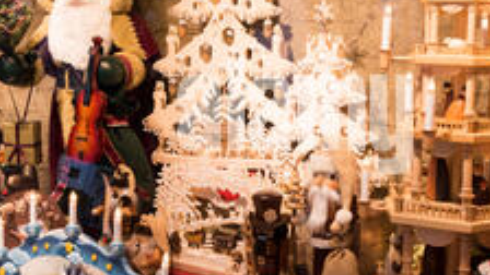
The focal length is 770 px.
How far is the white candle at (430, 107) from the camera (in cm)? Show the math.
Endpoints: (429, 77), (429, 131)
True size ≈ 13.5 cm
Size in the image = 131 - 77 = 54 px
Distance = focal length × true size / size in the image = 770 × 13.5 / 54 = 192.5 cm
